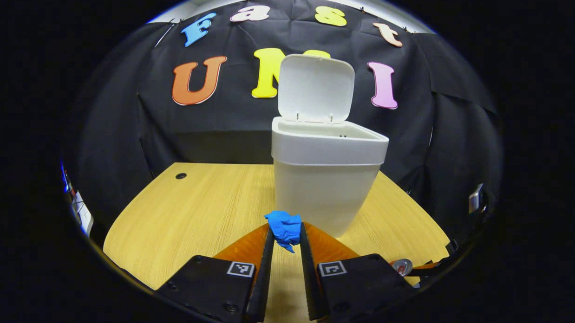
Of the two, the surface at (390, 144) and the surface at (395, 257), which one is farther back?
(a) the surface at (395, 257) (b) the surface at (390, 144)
(b) the surface at (390, 144)
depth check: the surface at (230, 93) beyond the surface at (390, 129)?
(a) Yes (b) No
(b) No
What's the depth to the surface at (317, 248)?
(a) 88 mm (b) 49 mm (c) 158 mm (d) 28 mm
(a) 88 mm
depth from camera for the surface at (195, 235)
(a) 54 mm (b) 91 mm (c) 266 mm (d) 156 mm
(c) 266 mm
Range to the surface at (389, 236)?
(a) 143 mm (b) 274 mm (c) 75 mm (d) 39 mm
(b) 274 mm
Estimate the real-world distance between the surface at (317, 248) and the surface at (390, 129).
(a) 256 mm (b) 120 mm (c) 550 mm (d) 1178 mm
(c) 550 mm
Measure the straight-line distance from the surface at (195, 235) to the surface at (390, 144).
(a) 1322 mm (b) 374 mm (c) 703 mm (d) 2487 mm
(c) 703 mm
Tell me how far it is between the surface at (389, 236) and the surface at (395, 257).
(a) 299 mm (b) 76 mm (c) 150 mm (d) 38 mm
(b) 76 mm
